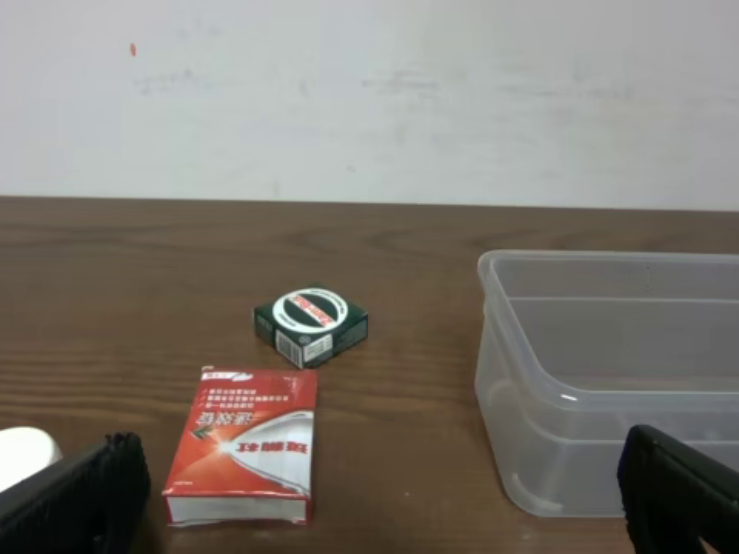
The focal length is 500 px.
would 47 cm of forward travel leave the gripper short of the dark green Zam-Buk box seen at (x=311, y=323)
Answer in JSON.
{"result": false}
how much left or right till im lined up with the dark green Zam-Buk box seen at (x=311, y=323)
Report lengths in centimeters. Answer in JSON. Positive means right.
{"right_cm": -4.4}
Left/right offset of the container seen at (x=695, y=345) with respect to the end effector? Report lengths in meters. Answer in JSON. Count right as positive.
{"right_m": 0.226}
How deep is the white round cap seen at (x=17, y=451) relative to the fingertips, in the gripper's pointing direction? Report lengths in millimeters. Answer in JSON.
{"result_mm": 52}
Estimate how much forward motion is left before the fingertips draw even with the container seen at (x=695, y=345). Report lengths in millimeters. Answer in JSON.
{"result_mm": 221}
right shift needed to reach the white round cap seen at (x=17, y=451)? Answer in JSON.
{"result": false}
